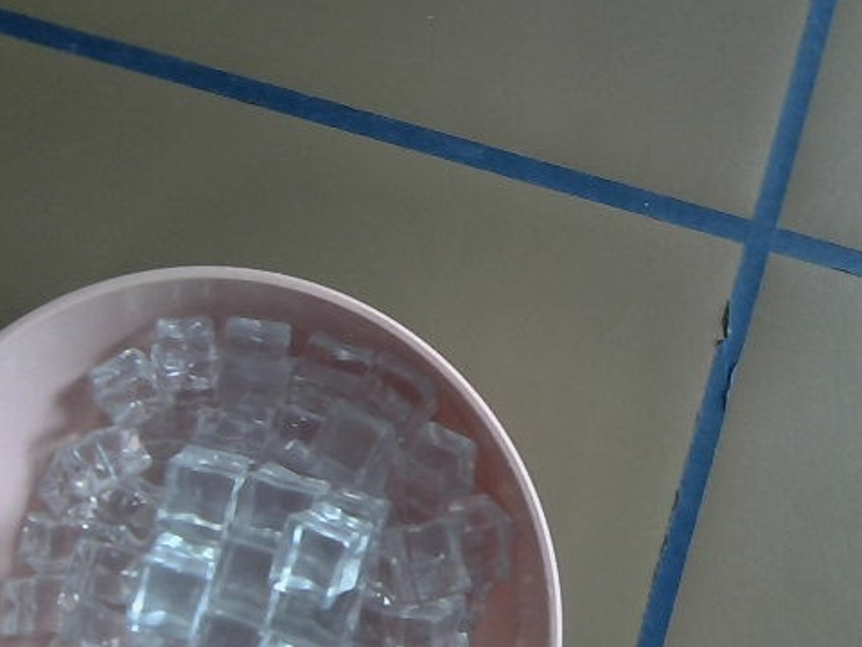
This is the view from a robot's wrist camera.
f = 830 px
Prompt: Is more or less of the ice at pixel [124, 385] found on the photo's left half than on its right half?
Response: more

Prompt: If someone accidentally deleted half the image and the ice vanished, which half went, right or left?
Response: left

